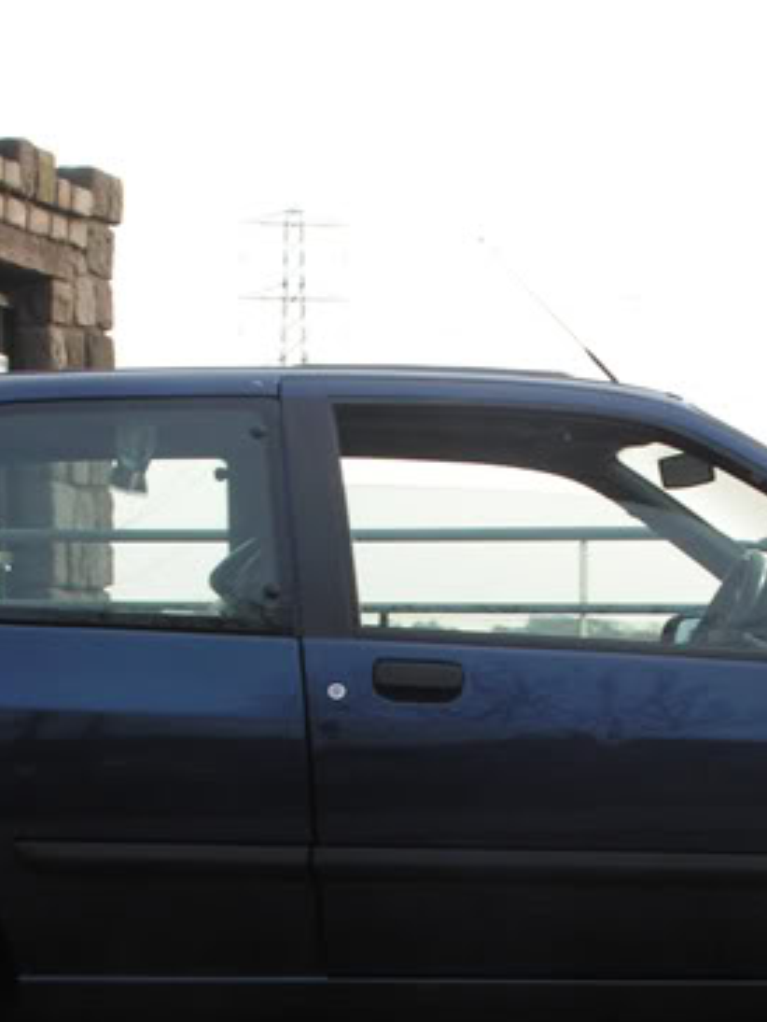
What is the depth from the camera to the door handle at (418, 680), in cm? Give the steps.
Edges: (371, 680), (464, 682)
True size across the view ~ 15.6 cm
Size in pixels = sqrt((464 - 371)**2 + (682 - 680)**2) = 93 px
Focal length ~ 3290 px
Depth = focal length * true size / size in pixels = 3290 * 15.6 / 93 = 551.9 cm
